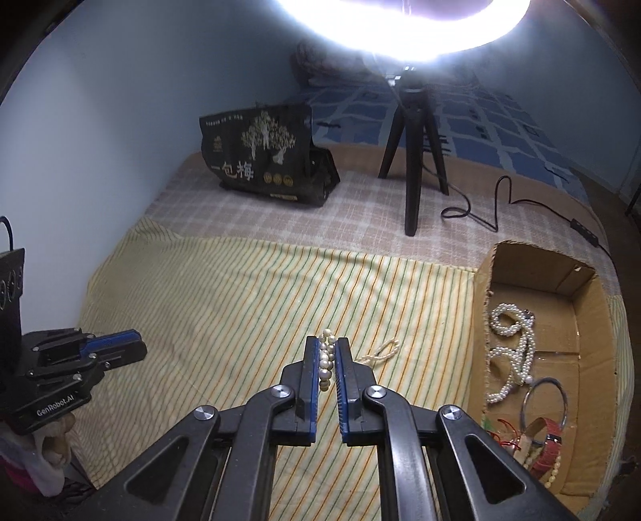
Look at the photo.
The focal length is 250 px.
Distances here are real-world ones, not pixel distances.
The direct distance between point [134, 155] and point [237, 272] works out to 41 cm.
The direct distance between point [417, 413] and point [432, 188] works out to 35 cm.
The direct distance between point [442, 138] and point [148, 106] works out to 68 cm.
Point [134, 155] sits 37 cm from the camera.
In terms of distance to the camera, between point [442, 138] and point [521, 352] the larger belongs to point [442, 138].
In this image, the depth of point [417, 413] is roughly 7 cm.
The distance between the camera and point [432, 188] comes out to 34 cm.
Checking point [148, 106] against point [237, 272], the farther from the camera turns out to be point [148, 106].
